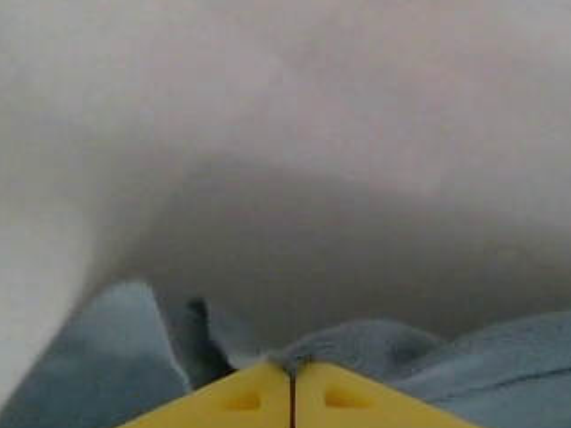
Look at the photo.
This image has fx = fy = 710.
[request] Please report the distance between the lens and point x=511, y=172. I need it in cm. Just the number.
[reply] 24.4
[request] What is the depth value of point x=312, y=285? I need it in cm. Just the number.
[reply] 21.8
[request] Checking: how far is point x=446, y=0 from my camera right now? I need it in cm. Just the number.
[reply] 21.3
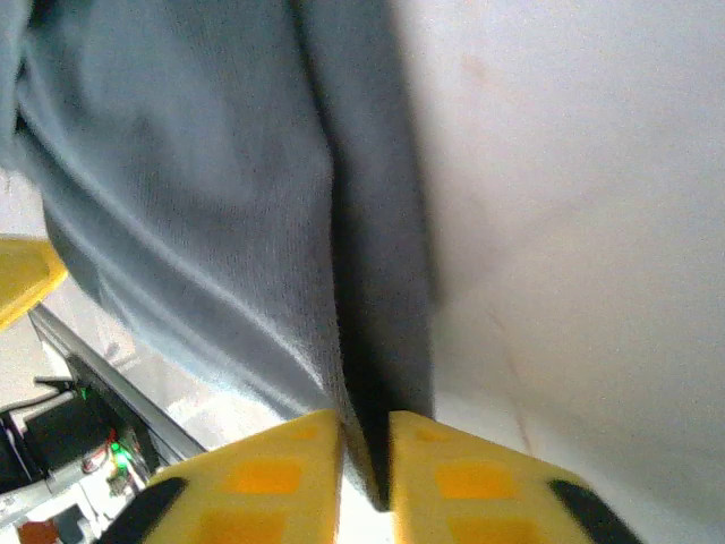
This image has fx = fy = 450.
[request] Please report the distance between the lens and point x=26, y=466. I need it in cm. Just the number.
[reply] 37.5
[request] What is the depth value of point x=492, y=331? I need it in cm. Just the number.
[reply] 9.2
[request] Checking: how far is point x=691, y=227 from my camera right now? I need it in cm. Just the number.
[reply] 6.2
